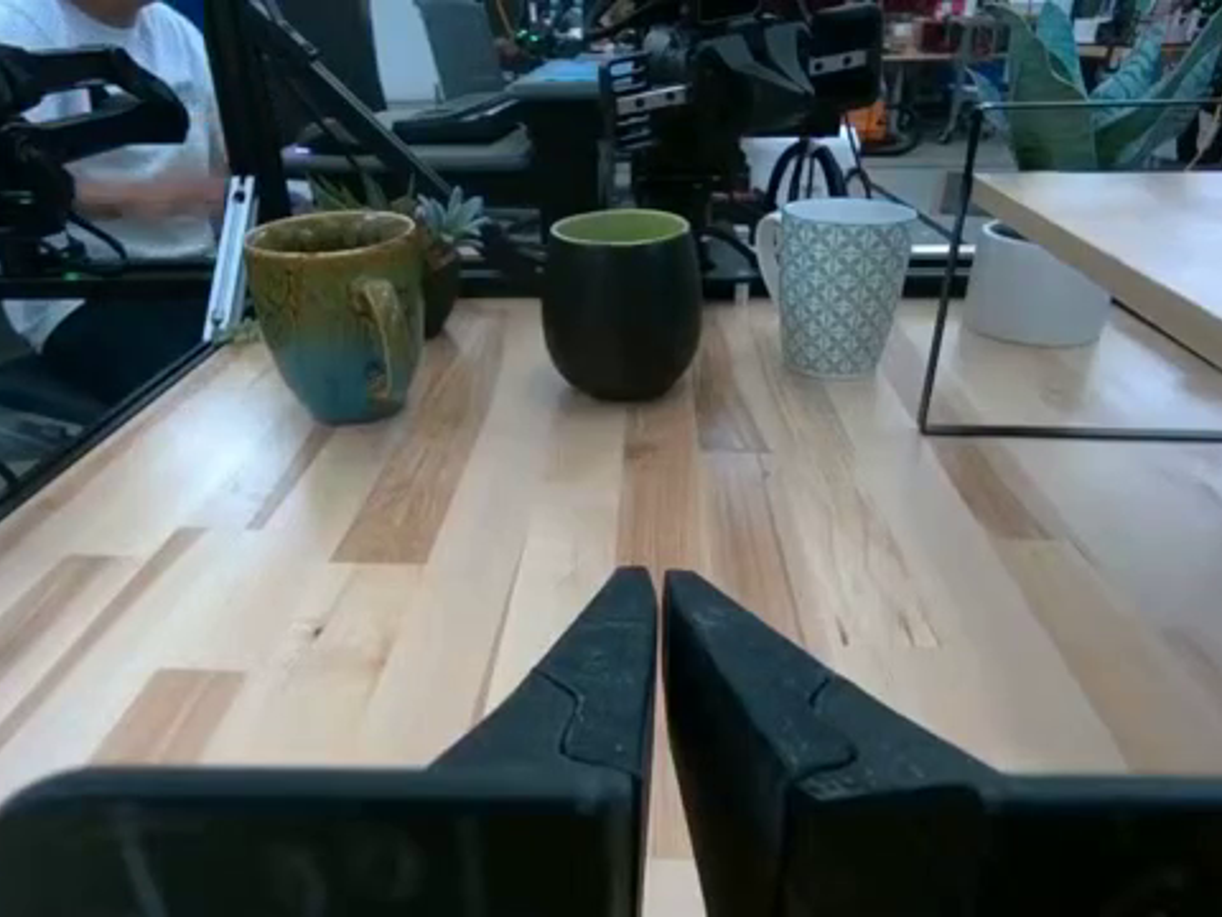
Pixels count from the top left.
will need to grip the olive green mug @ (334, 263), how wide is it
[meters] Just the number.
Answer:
0.096
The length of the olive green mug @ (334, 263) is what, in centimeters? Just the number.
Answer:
14.5
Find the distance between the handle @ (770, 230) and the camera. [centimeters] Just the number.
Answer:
60.1
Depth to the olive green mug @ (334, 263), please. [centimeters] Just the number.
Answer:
46.5
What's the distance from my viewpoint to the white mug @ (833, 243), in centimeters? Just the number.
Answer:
53.9
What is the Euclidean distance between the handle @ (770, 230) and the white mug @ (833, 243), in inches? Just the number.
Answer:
2.9
